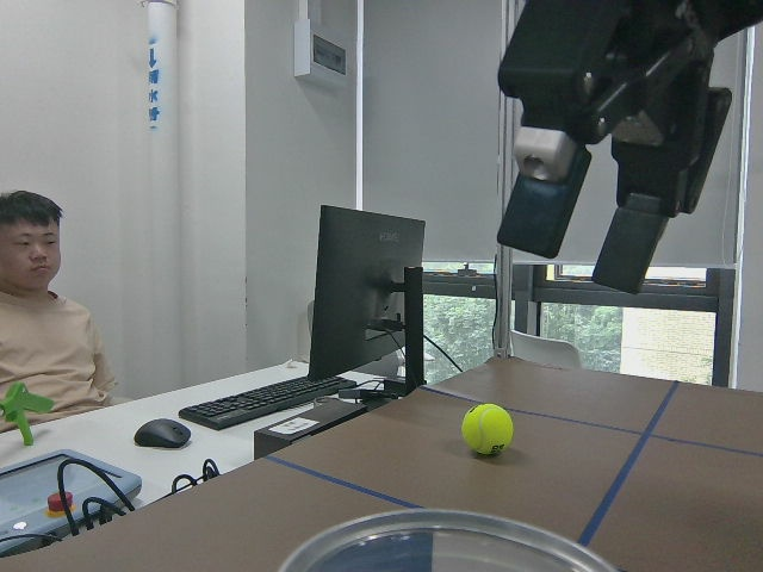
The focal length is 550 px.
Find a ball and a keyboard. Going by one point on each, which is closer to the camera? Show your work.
Ball: pixel (489, 426), depth ≈ 72.9 cm
Keyboard: pixel (240, 408), depth ≈ 121.1 cm
Compare the depths: 72.9 < 121.1
Answer: ball
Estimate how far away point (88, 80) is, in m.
2.193
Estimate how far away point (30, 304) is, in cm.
157.8
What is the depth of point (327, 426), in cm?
96.4
